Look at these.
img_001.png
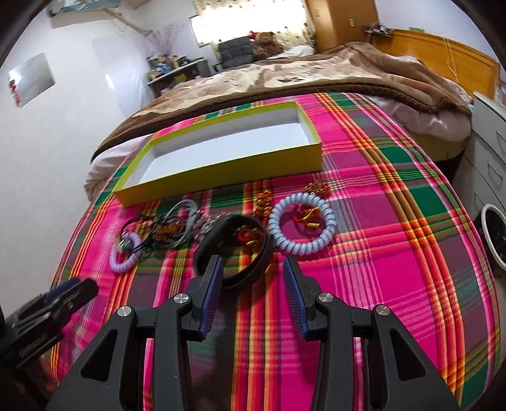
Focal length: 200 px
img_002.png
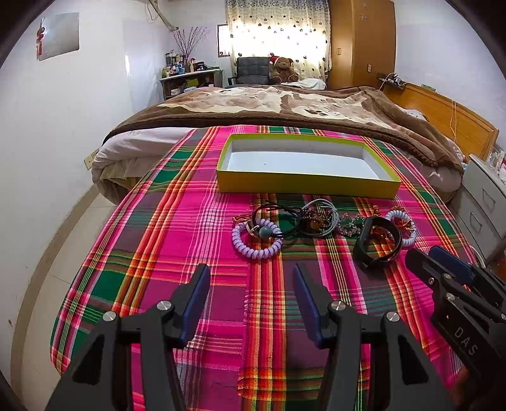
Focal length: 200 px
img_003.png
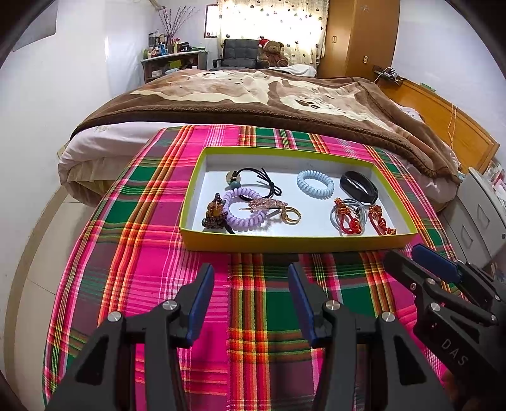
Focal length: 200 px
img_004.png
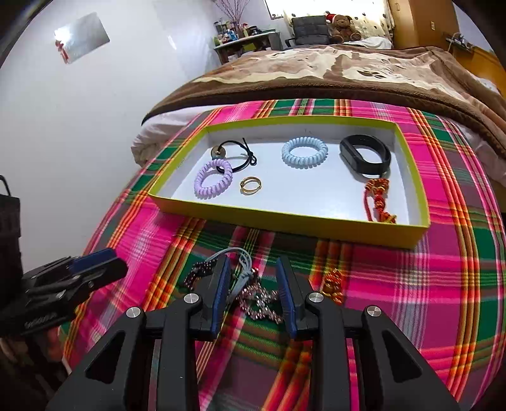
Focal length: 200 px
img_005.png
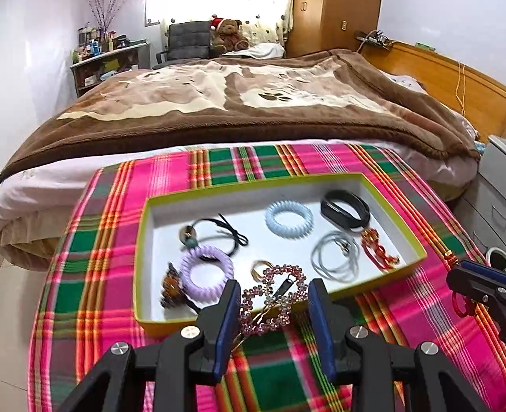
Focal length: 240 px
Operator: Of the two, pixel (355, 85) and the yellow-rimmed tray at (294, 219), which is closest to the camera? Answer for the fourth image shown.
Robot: the yellow-rimmed tray at (294, 219)
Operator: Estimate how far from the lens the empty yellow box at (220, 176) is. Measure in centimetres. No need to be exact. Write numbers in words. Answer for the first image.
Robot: twenty centimetres
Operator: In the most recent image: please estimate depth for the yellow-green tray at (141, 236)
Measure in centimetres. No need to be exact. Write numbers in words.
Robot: twenty-two centimetres
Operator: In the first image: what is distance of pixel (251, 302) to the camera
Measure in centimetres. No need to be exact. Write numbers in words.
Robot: thirteen centimetres
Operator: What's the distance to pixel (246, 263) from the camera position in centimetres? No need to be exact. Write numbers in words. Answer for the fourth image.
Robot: fourteen centimetres
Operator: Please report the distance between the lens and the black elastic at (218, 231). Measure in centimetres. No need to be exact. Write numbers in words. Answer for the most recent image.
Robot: twenty-six centimetres
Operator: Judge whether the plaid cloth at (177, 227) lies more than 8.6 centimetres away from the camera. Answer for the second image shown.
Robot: yes
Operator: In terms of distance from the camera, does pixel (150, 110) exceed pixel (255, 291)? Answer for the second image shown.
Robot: yes
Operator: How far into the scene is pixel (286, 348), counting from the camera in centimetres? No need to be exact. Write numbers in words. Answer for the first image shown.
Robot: ten centimetres
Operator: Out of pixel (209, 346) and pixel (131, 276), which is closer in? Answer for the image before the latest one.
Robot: pixel (209, 346)
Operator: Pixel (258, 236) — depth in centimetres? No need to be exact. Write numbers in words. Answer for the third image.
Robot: sixteen centimetres
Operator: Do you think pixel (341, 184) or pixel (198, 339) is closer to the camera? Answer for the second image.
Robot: pixel (198, 339)
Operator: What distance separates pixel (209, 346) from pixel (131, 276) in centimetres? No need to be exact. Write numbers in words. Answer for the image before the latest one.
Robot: twelve centimetres
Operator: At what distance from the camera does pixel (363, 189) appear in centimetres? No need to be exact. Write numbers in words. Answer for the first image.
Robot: seventeen centimetres
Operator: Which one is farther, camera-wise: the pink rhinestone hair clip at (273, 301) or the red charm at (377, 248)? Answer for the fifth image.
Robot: the red charm
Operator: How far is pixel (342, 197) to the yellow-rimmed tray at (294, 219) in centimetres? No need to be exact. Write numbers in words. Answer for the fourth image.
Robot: six centimetres
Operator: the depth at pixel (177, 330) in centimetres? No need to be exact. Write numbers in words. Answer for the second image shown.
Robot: six centimetres
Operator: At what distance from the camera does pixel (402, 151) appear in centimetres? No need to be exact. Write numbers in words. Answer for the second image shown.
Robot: fifty-three centimetres
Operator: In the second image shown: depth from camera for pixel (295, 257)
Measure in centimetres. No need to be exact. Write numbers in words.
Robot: nineteen centimetres
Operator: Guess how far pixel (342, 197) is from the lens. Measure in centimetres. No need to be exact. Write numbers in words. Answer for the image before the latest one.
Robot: seventeen centimetres
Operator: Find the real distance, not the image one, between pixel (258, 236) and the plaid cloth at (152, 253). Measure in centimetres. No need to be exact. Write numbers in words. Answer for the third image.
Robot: eleven centimetres
